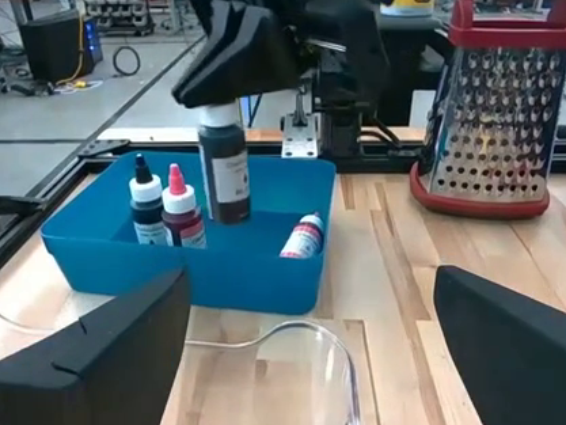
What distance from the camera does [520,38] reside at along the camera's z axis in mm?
432

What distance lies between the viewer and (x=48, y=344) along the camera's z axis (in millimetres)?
65

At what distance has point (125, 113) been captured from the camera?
3384 mm

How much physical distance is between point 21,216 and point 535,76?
576mm

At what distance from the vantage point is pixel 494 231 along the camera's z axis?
0.488 meters

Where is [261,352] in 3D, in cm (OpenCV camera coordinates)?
(-1.7, 11.1, 34.9)

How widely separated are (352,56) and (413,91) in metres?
0.721

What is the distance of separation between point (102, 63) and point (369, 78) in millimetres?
4979

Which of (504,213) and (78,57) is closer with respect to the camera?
(504,213)

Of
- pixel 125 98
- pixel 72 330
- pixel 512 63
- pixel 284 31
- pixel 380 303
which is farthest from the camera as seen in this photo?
pixel 125 98

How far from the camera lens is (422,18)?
0.858 metres

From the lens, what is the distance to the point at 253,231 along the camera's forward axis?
0.497 m

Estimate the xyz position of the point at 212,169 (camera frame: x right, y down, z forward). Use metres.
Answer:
(-0.051, -0.032, 0.318)

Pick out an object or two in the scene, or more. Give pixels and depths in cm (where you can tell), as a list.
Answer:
- dark bottle (227, 166): 31.7 cm
- blue bin (196, 280)

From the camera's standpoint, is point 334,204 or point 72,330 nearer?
point 72,330

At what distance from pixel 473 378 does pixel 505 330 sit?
1.7 centimetres

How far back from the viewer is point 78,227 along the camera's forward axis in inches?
16.87

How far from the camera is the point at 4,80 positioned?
150.79 inches
